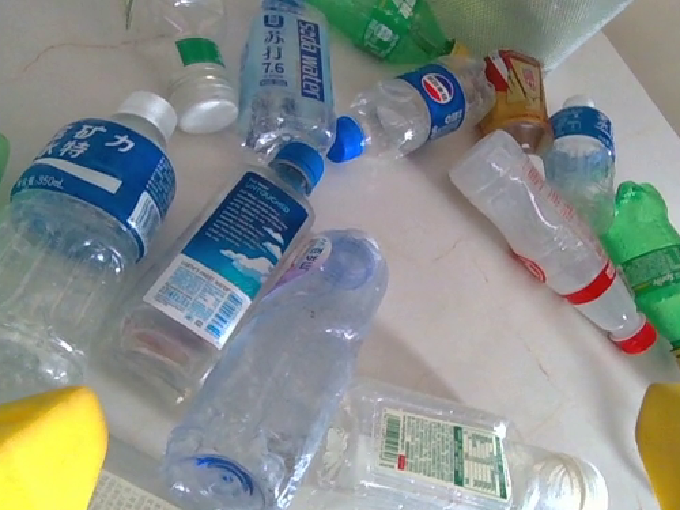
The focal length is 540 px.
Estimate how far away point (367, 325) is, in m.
0.26
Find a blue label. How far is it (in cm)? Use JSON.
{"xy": [95, 161], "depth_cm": 23.7}
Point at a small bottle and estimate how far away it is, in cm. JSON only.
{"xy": [244, 445], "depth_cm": 17.8}
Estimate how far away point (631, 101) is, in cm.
67.7
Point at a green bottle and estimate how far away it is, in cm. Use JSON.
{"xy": [642, 242], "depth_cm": 44.1}
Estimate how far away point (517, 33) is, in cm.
48.1
